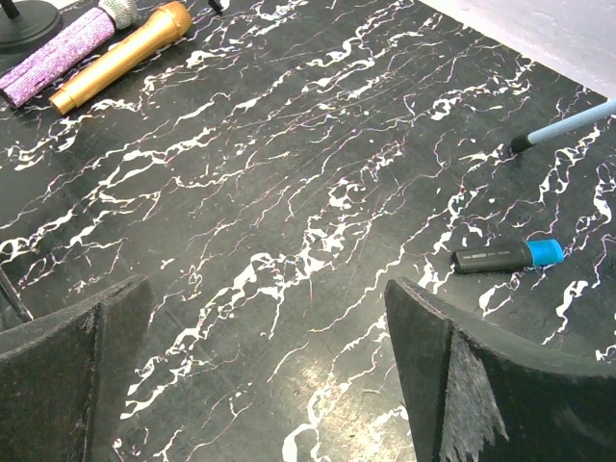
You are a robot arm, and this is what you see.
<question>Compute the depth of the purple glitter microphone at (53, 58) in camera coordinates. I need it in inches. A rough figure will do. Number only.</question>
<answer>22</answer>
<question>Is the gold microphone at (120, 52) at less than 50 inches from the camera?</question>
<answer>Yes.</answer>
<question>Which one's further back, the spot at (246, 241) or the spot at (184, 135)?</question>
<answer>spot at (184, 135)</answer>
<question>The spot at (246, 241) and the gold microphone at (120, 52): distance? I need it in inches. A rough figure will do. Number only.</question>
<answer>13</answer>
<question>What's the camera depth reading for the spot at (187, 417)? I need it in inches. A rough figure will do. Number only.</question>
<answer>14</answer>
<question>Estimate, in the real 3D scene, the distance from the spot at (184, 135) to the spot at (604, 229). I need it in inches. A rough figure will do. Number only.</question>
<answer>19</answer>
